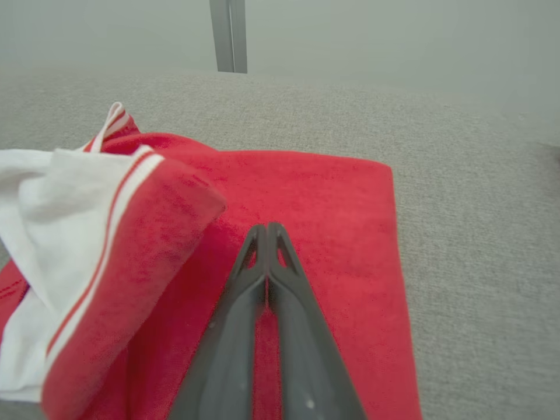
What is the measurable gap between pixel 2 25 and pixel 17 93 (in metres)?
0.66

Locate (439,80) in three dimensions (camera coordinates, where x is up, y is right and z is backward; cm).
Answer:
(25.8, 31.6, -59.1)

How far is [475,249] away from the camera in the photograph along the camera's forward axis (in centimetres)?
17.0

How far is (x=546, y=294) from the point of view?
0.15 metres

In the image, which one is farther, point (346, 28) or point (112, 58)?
point (112, 58)

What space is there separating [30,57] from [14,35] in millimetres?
60

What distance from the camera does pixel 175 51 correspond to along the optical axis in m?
0.64

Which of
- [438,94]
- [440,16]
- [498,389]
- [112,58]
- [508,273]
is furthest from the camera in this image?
[112,58]

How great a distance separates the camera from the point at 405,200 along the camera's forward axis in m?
0.19

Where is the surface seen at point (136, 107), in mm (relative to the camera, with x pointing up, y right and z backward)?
(99, -138, -264)

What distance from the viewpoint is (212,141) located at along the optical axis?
0.23m

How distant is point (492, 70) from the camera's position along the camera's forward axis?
22.11 inches

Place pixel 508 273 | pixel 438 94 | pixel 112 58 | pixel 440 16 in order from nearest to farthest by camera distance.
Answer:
pixel 508 273
pixel 438 94
pixel 440 16
pixel 112 58

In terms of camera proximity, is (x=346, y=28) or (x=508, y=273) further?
(x=346, y=28)

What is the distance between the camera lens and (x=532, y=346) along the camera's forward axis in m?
0.14

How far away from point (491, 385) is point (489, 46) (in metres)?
0.62

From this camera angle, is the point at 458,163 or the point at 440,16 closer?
the point at 458,163

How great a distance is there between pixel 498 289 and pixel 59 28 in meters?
0.95

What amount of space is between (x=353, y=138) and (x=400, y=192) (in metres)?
0.07

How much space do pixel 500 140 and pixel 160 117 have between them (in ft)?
0.97

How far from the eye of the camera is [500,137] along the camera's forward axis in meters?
0.26

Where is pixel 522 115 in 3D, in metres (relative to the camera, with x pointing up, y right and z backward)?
(0.093, 0.238, -0.293)

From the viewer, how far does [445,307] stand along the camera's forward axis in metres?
0.15
